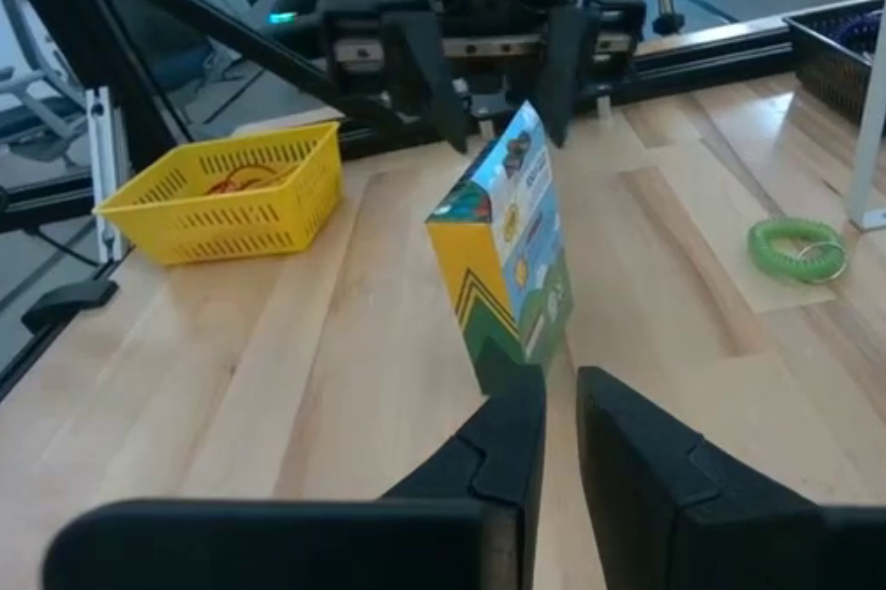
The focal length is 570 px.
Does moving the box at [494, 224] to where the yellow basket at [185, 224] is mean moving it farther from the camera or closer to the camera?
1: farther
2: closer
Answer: 1
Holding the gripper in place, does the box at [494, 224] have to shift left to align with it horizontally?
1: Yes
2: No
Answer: 2
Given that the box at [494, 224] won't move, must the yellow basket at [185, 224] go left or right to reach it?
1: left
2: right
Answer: 2
